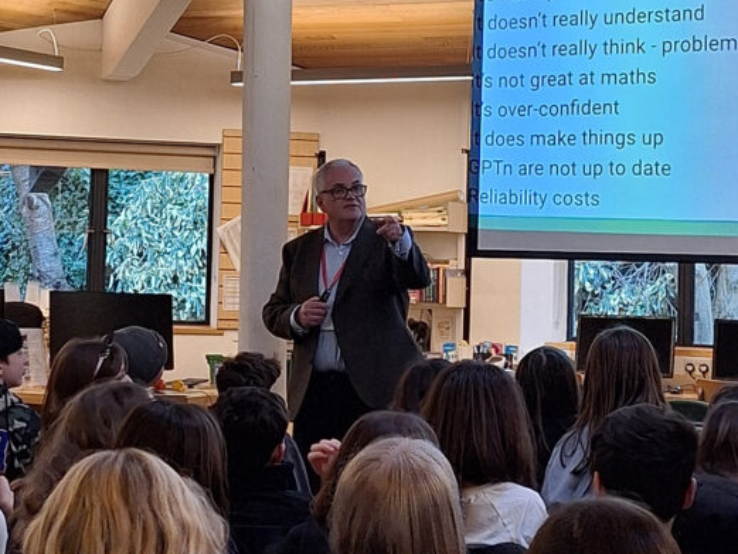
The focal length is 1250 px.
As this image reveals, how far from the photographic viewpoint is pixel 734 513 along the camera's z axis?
253 centimetres

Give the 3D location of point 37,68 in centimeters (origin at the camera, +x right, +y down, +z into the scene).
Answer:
(-225, -141, 844)

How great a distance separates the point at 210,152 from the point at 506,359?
2991mm

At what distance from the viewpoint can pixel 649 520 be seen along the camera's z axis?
1.31 metres

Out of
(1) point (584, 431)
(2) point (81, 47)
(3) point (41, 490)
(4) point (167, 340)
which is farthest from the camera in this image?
(2) point (81, 47)

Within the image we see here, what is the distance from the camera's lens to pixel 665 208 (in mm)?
3680

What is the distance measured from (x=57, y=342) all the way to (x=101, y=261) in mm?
3202

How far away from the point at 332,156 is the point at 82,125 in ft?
6.16

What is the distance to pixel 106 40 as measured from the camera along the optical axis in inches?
344

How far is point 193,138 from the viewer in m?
9.47

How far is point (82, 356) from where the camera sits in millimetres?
3525

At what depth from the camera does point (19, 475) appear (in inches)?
150

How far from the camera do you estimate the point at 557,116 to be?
12.6 feet

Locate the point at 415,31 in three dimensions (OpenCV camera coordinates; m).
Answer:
(0.31, -1.62, 8.37)

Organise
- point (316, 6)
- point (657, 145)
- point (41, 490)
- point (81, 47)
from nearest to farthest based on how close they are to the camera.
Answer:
point (41, 490)
point (657, 145)
point (316, 6)
point (81, 47)

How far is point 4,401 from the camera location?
3808 mm

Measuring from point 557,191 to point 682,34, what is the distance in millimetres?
575

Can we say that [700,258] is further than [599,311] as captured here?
No

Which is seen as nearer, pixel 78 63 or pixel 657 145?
pixel 657 145

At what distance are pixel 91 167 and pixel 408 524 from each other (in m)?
8.27

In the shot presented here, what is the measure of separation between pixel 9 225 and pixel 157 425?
291 inches

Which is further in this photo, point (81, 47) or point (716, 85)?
point (81, 47)

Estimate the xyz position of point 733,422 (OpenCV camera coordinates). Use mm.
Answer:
(819, 329, 2823)
